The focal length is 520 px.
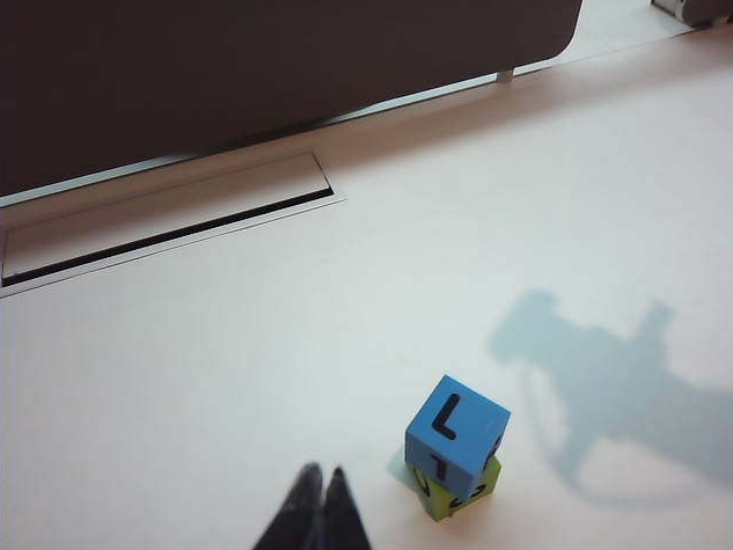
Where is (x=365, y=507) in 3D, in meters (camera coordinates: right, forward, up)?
(-0.001, 0.402, -0.178)

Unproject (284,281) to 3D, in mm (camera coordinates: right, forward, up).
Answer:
(-87, 556, -7)

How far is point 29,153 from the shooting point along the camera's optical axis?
0.603m

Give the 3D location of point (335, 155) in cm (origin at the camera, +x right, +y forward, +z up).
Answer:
(-4.1, 69.4, 15.7)

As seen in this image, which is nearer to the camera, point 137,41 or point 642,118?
point 137,41

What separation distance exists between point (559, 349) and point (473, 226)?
0.579ft

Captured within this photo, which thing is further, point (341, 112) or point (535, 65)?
point (535, 65)

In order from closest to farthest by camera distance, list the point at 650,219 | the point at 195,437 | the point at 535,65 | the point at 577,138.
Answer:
1. the point at 195,437
2. the point at 650,219
3. the point at 577,138
4. the point at 535,65

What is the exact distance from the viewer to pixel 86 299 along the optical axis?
1.820ft

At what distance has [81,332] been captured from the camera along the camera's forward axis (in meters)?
0.526

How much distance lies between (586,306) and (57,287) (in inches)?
21.55

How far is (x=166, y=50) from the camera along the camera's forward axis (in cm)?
57.0

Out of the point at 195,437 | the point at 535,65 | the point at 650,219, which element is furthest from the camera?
the point at 535,65

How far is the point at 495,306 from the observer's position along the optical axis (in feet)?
1.707

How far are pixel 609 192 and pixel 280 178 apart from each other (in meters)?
0.400

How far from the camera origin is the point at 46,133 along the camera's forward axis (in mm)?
594

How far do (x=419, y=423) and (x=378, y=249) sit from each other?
0.272m

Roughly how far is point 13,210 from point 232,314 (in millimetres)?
342

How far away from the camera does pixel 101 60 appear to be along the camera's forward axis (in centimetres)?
55.4

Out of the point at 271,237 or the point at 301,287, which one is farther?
the point at 271,237

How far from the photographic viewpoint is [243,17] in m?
0.573

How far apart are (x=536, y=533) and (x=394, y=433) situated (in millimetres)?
129

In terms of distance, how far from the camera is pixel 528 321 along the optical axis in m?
0.506
